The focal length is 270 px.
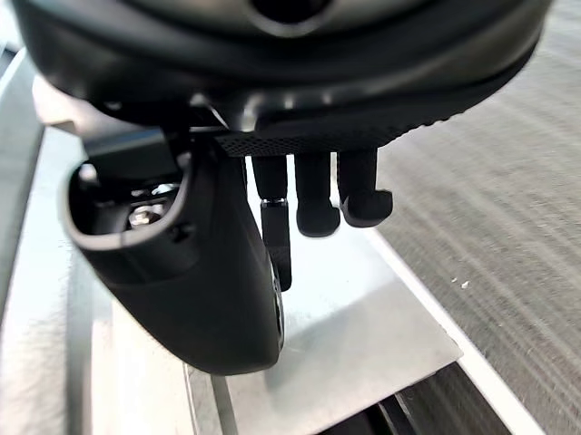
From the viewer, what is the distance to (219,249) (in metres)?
0.057

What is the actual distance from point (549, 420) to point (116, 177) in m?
0.218

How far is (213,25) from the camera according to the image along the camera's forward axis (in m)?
0.040

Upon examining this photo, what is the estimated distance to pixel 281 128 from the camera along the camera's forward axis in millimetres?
62

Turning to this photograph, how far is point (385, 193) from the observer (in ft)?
0.390

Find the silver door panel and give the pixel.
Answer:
(363, 336)

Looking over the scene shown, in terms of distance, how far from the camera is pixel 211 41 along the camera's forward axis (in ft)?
0.140

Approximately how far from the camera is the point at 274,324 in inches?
3.49

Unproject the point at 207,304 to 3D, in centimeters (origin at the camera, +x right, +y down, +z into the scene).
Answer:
(-1.9, 1.8, 6.0)

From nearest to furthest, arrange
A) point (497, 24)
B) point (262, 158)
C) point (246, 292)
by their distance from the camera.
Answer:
point (497, 24), point (246, 292), point (262, 158)

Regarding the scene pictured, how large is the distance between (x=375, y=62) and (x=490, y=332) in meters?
0.192

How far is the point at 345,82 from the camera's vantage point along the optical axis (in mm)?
50

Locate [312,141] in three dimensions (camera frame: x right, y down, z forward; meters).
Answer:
(0.005, -0.022, 0.075)

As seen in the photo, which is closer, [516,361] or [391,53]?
[391,53]

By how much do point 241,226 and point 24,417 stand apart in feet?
0.584

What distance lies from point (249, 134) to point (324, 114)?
0.020m

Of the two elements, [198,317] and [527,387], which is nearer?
[198,317]

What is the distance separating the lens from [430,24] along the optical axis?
0.137ft
